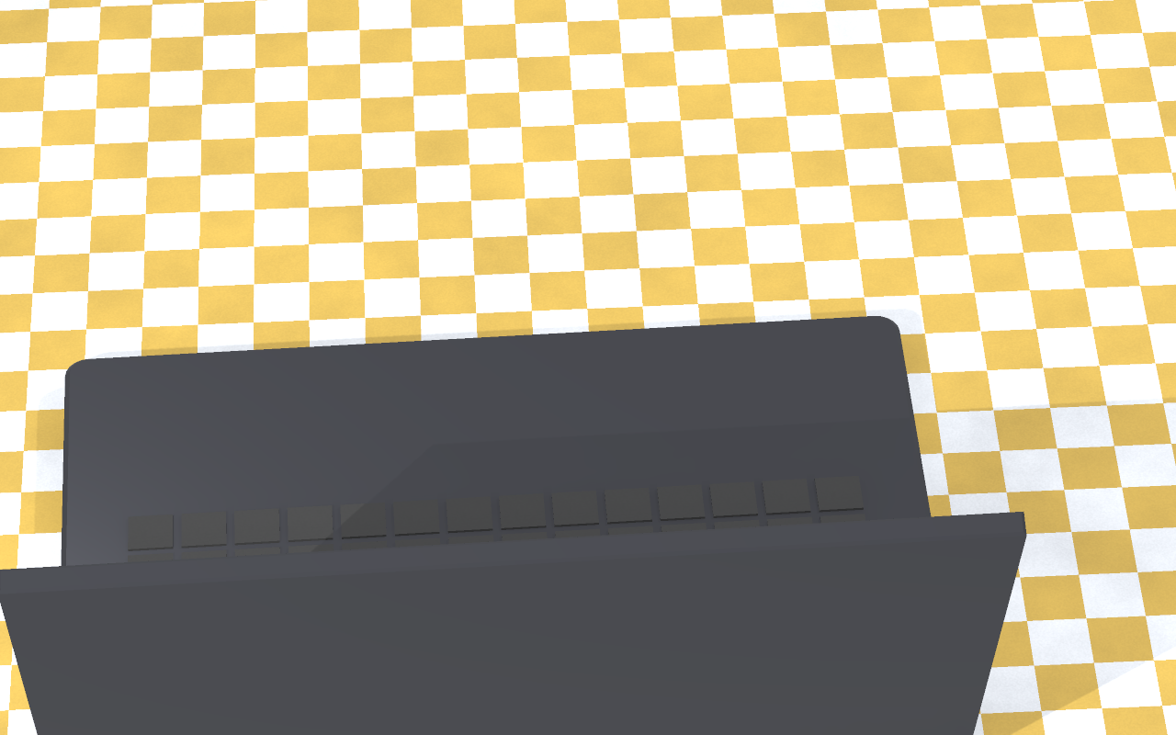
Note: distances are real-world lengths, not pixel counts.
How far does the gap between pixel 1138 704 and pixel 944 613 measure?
0.17m

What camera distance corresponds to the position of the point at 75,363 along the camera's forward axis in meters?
1.67

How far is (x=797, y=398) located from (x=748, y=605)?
0.26 m

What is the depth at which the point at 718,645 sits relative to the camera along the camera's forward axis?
1432mm

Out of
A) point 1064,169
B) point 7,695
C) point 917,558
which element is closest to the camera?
point 917,558

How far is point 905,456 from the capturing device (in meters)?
1.63

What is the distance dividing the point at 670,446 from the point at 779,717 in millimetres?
169

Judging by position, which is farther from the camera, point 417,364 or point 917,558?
point 417,364

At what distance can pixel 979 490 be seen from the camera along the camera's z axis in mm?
1636

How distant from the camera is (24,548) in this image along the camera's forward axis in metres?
1.62

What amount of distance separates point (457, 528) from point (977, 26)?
1.164 ft

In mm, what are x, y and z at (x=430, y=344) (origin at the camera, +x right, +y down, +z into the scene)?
(-59, -8, 1676)

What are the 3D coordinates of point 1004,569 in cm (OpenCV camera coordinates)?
(12.8, 6.2, 138.9)

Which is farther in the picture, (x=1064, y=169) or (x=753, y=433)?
(x=1064, y=169)

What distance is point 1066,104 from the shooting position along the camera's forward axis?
178.7 cm

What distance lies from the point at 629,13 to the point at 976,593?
48.6cm

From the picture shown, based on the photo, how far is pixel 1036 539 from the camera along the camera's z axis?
5.309ft

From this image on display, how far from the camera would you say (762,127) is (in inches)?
70.04

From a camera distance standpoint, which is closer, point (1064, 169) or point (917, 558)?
point (917, 558)

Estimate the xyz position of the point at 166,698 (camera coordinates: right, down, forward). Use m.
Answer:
(-0.135, 0.106, 1.442)

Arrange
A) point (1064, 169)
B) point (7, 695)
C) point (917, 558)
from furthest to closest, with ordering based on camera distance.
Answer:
point (1064, 169) > point (7, 695) > point (917, 558)

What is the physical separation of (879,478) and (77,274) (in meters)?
0.33

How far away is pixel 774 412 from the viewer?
1.65 m
